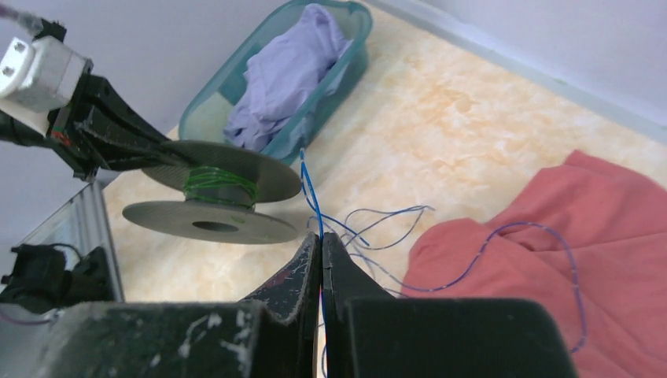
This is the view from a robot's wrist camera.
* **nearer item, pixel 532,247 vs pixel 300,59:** Pixel 532,247.
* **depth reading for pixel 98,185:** 77.6 centimetres.
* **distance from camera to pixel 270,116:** 55.0 centimetres.
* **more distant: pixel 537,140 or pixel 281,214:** Pixel 281,214.
